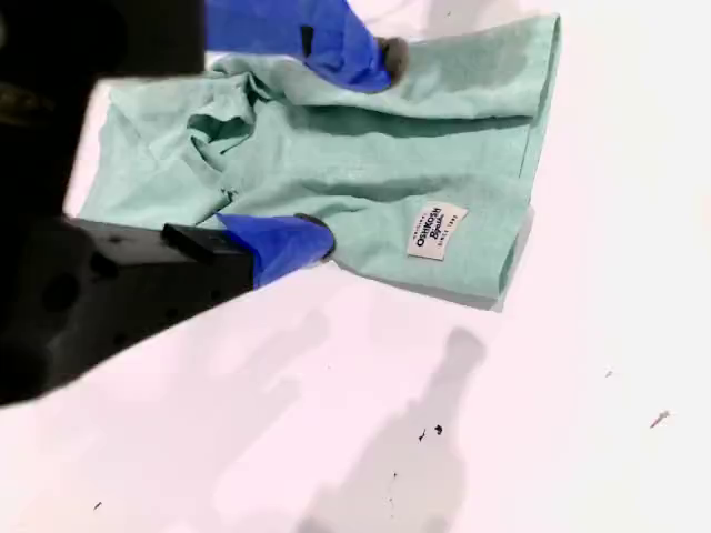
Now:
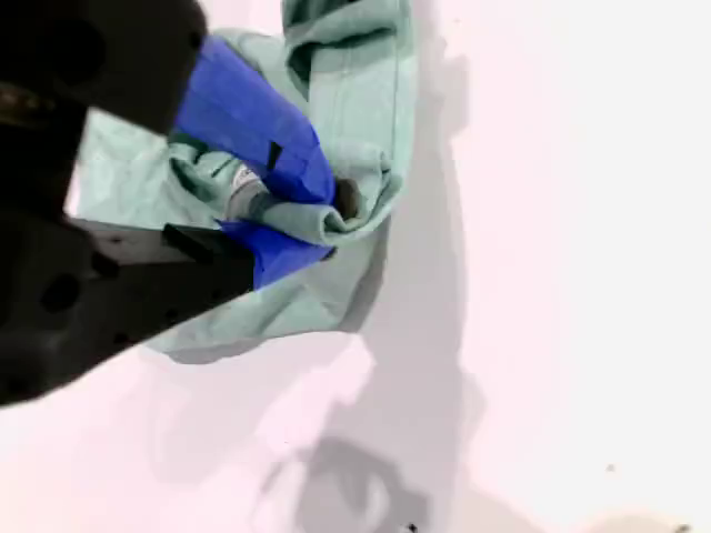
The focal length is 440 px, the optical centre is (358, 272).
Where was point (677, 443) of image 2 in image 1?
[660, 353]
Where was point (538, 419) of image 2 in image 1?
[550, 339]
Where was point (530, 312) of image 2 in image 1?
[549, 255]
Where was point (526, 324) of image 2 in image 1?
[544, 265]
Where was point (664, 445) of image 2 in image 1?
[650, 355]
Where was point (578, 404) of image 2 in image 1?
[583, 327]
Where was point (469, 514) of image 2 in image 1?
[485, 421]
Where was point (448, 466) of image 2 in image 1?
[469, 382]
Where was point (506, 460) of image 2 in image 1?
[520, 373]
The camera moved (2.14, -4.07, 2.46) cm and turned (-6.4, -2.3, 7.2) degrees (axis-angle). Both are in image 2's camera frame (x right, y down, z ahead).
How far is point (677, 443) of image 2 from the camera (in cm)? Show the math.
Match in image 1: (660, 353)
Lens distortion: small
With the camera's turn undone = (660, 353) rotated by (6.4, 2.3, -7.2) degrees = (689, 265)
Shift in y = 265 - 443 = -178 px
Pixels from centre = 265 - 272 = -7 px
Depth = (focal length × move down - pixels from centre × move ahead) / shift = (440 × (-4.07) - (-7) × 2.46) / (-178) = (-1790.8 - (-17.22)) / (-178) = -1773.58 / (-178) = 10.0 cm
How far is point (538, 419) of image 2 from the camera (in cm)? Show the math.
Match in image 1: (550, 339)
Lens distortion: small
With the camera's turn undone = (550, 339) rotated by (6.4, 2.3, -7.2) degrees = (574, 264)
Shift in y = 264 - 419 = -155 px
Pixels from centre = 264 - 272 = -8 px
Depth = (focal length × move down - pixels from centre × move ahead) / shift = (440 × (-4.07) - (-8) × 2.46) / (-155) = (-1790.8 - (-19.68)) / (-155) = -1771.12 / (-155) = 11.4 cm
